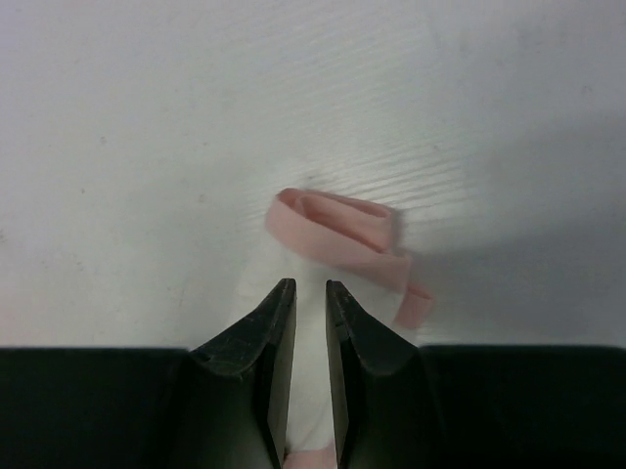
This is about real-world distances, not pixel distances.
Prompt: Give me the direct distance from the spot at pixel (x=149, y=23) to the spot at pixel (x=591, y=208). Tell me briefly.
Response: Around 23.8 cm, point to point.

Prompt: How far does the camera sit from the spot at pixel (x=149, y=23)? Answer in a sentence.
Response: It's roughly 21.7 cm from the lens.

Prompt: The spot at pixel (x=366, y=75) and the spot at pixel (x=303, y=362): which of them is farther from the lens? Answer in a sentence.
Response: The spot at pixel (x=303, y=362), it's more distant.

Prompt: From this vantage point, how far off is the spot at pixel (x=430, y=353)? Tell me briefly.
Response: 3.4 cm, roughly.

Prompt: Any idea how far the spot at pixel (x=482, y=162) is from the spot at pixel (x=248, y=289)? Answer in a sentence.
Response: That's roughly 13.1 cm.

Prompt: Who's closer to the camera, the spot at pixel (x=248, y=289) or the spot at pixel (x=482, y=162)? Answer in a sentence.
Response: The spot at pixel (x=482, y=162) is the nearer one.

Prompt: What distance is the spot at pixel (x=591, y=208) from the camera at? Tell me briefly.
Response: 14.3 cm, roughly.

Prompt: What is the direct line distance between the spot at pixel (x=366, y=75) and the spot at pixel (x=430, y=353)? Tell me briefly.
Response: Best guess: 16.1 cm.

